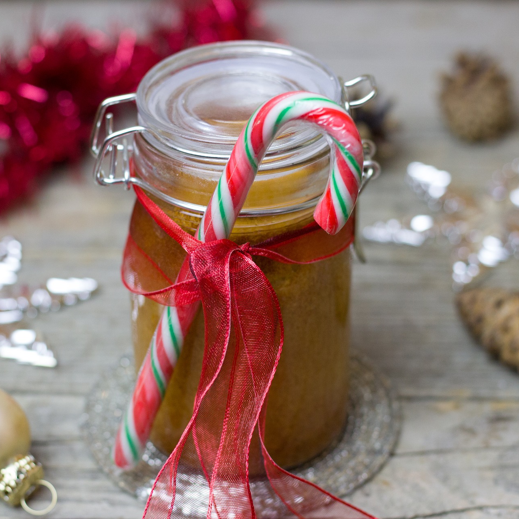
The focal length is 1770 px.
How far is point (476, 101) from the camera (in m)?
0.87
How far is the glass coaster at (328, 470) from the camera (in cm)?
68.5
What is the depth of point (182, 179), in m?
0.64
